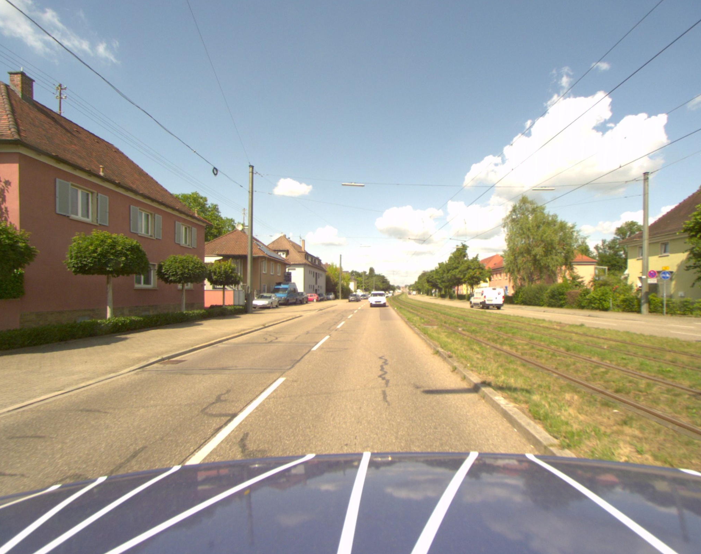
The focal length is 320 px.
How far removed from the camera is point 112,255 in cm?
1203

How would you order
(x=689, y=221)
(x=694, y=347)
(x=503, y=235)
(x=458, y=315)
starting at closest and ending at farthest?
(x=694, y=347) < (x=458, y=315) < (x=689, y=221) < (x=503, y=235)

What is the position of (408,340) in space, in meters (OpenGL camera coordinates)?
(1.93, -2.07, -10.09)

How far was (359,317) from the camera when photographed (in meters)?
21.5

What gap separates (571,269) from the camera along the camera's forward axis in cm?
4073

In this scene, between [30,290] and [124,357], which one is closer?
[124,357]

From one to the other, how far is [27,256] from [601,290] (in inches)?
1449

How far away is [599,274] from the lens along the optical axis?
32274mm

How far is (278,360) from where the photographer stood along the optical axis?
8.27 m

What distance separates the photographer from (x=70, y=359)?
8.24 meters

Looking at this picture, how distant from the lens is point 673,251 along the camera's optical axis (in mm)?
24872

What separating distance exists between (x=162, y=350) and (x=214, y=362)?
7.82 ft

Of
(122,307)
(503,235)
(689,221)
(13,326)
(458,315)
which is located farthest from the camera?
(503,235)

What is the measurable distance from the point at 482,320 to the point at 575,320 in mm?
5077

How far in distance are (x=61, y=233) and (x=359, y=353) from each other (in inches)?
528

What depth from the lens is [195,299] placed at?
75.6 ft

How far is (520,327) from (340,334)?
290 inches

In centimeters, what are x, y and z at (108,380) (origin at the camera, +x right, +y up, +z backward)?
(-492, -213, -665)

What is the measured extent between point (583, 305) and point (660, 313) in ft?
33.3

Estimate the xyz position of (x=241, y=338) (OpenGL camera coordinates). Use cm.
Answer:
(-421, -244, -1248)

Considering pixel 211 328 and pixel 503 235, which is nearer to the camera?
pixel 211 328

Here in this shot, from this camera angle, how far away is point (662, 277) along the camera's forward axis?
24823 mm

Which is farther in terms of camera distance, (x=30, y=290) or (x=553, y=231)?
(x=553, y=231)
